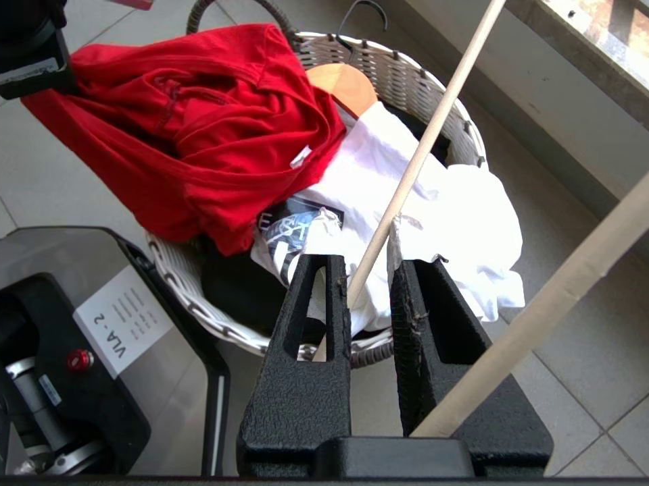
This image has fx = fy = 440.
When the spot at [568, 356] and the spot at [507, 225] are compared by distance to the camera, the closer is the spot at [507, 225].
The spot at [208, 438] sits 48.8 centimetres from the camera.
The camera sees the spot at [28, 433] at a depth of 43.9 centimetres.
